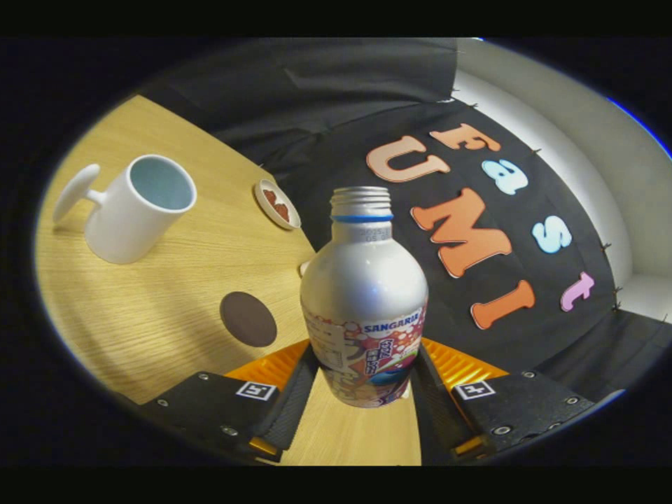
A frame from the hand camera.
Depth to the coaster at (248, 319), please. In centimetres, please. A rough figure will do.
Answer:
29
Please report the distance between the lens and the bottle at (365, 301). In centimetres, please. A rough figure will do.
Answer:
9
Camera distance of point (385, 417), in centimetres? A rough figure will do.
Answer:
40
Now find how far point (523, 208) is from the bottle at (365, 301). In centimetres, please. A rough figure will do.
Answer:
94
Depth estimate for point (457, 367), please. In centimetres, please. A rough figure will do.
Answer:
9
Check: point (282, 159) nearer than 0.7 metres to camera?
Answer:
No.
